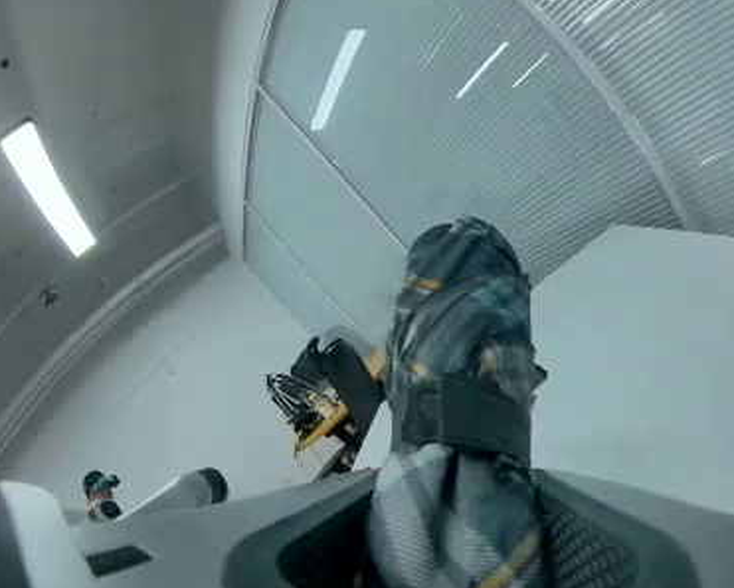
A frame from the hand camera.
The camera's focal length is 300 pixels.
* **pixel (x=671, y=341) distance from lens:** 0.8ft.
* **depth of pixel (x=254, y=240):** 8.9ft.
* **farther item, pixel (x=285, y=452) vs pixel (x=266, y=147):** Pixel (x=285, y=452).
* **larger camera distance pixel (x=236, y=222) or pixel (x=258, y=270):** Pixel (x=258, y=270).
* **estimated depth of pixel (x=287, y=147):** 5.4ft.
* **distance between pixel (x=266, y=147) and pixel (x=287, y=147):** 0.8ft.
